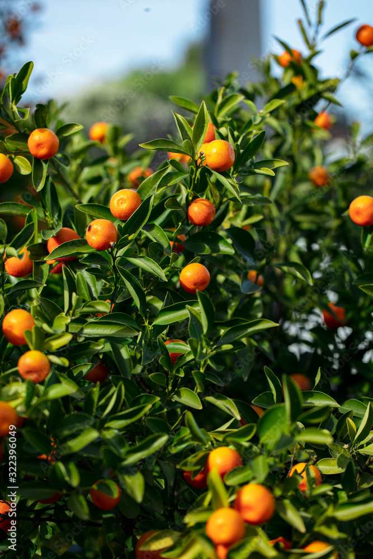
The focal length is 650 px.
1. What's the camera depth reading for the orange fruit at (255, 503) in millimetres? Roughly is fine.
577
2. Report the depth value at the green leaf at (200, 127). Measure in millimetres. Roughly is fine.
751
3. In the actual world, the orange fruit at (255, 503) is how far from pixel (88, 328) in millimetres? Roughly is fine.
244
